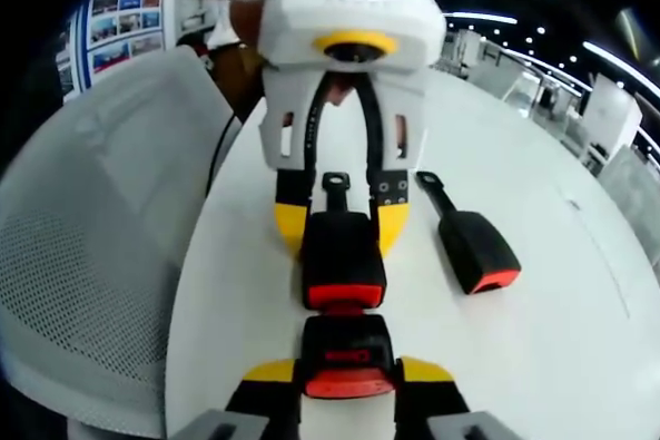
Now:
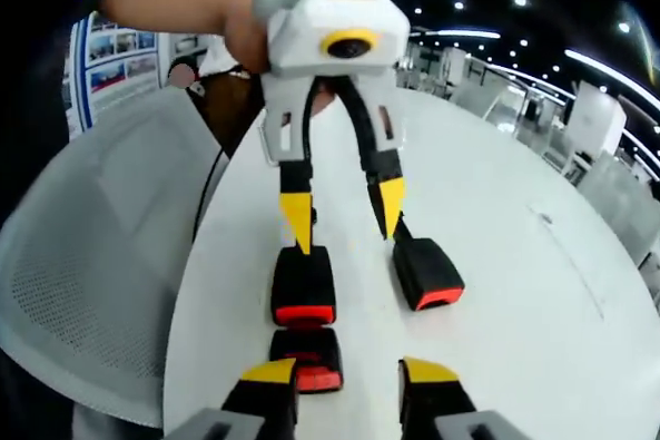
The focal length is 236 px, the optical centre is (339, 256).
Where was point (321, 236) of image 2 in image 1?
[356, 201]
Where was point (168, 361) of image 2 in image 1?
[170, 357]
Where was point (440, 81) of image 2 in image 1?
[454, 62]
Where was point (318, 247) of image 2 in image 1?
[354, 214]
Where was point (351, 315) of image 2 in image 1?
[398, 298]
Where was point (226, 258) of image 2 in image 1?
[241, 229]
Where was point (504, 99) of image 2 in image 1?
[519, 85]
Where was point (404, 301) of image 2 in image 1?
[456, 283]
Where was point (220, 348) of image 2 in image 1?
[236, 340]
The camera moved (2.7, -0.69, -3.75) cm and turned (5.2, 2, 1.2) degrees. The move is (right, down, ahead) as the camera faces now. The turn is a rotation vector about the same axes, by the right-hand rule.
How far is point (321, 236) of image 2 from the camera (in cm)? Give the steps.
In image 1: (356, 201)
Lens distortion: small
Without the rotation = (356, 201) rotated by (-5.2, -2, -1.2) degrees = (347, 223)
Parallax in x = 347 - 321 = 26 px
Pixels from centre = 347 - 339 = 8 px
Depth = (focal length · move right - pixels from centre · move ahead) / parallax = (236 · 2.7 - 8 · (-3.75)) / 26 = (637.2 - (-30)) / 26 = 667.2 / 26 = 25.7 cm
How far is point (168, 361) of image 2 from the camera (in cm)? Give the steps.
In image 1: (170, 357)
Lens distortion: too large to triangulate
Estimated depth ≈ 14.7 cm
